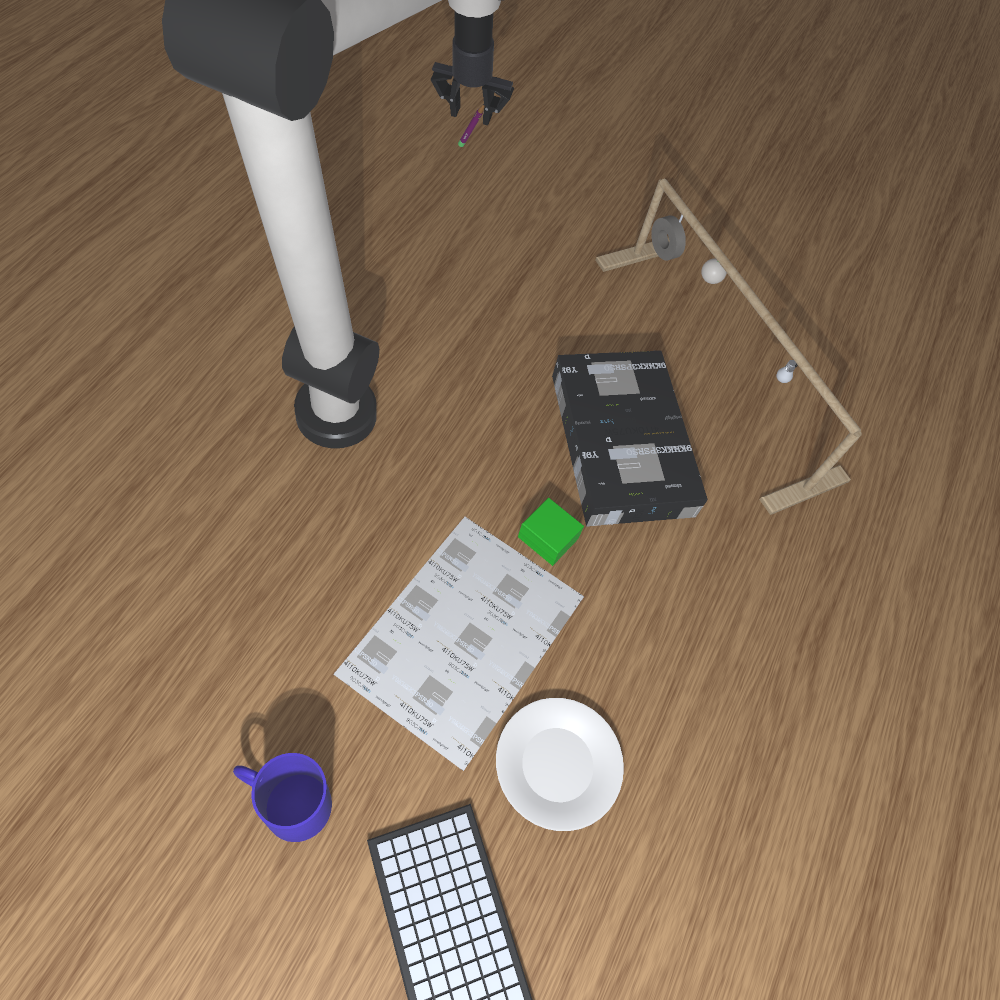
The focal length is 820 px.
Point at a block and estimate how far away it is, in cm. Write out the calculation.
Location: (550, 531)
Edges: (534, 550), (566, 512)
Span in pixels = √((566 - 534)² + (550 - 512)²) = 50 px
Real span ≈ 7.2 cm
Depth = focal length · real span / span in pixels = 820 · 7.2 / 50 = 118.1 cm
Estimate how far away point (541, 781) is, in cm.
103.8
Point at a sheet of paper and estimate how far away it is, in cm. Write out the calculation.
Location: (460, 641)
Edges: (398, 722), (522, 555)
Span in pixels = √((522 - 398)² + (722 - 555)²) = 208 px
Real span ≈ 29.3 cm
Depth = focal length · real span / span in pixels = 820 · 29.3 / 208 = 115.5 cm
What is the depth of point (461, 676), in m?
1.095
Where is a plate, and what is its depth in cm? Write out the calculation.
Location: (559, 764)
Edges: (560, 698), (560, 830)
Span in pixels = 830 - 698 = 132 px
Real span ≈ 16.1 cm
Depth = focal length · real span / span in pixels = 820 · 16.1 / 132 = 100.0 cm
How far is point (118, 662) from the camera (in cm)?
104.9
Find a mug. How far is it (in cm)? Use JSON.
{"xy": [289, 796], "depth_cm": 99.3}
